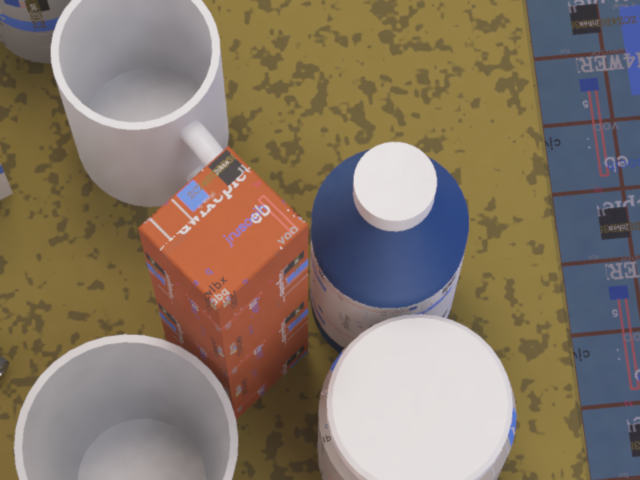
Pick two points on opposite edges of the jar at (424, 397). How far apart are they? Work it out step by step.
Physical span ≈ 7.6 cm
Endpoints: (320, 397), (513, 397)
Span in the image = 513 - 320 = 193 px
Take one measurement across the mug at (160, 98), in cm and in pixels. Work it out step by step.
Physical span ≈ 6.7 cm
Endpoints: (65, 108), (224, 92)
Span in the image = √((224 - 65)² + (108 - 92)²) = 160 px
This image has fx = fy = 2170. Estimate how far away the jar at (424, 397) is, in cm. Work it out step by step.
Distance = focal length × physical span / span in the image = 2170 × 7.6 / 193 = 85.5 cm
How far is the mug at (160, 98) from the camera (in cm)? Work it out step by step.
Distance = focal length × physical span / span in the image = 2170 × 6.7 / 160 = 90.9 cm
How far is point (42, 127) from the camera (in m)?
0.96
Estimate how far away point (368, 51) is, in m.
0.97
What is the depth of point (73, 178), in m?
0.96
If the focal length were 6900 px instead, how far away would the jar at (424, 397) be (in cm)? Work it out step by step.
Distance = focal length × physical span / span in the image = 6900 × 7.6 / 193 = 271.7 cm
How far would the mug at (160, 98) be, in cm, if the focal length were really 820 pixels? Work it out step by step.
Distance = focal length × physical span / span in the image = 820 × 6.7 / 160 = 34.3 cm
